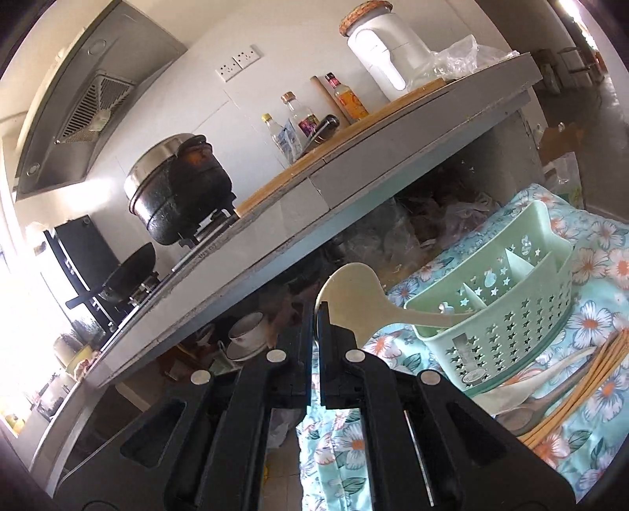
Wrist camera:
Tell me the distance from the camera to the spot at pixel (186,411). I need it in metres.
0.049 m
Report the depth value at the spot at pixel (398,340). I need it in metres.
0.311 m
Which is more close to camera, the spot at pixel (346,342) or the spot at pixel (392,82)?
the spot at pixel (346,342)
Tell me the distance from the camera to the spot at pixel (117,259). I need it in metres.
0.958 m
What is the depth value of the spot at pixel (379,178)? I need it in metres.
0.325 m
